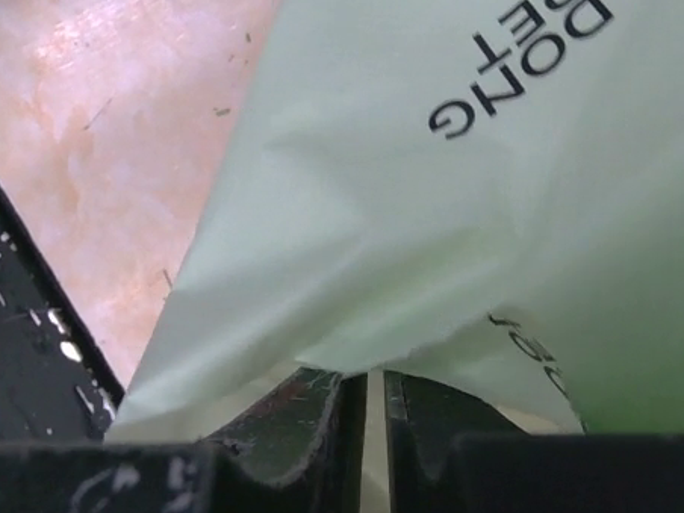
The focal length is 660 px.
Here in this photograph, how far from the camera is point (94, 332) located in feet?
1.10

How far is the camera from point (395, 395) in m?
0.10

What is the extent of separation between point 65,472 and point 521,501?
0.02m

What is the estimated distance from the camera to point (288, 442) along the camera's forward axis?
7.7 centimetres

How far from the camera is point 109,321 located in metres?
0.34

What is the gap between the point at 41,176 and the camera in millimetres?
328

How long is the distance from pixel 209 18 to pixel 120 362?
0.571 feet

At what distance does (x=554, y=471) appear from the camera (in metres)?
0.03

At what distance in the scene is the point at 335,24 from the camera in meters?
0.11

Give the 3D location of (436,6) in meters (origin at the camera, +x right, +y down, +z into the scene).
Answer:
(0.016, -0.043, 0.109)

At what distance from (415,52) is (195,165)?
0.23 meters

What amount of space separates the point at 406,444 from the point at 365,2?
0.07 m

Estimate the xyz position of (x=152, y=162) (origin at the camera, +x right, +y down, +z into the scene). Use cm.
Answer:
(-9.1, -4.6, 32.4)

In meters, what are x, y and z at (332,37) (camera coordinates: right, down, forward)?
(-0.002, -0.038, 0.113)

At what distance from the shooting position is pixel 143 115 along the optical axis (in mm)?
321

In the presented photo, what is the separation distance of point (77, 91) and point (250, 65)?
8.4 centimetres

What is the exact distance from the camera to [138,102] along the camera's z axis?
0.32 meters

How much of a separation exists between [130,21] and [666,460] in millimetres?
330
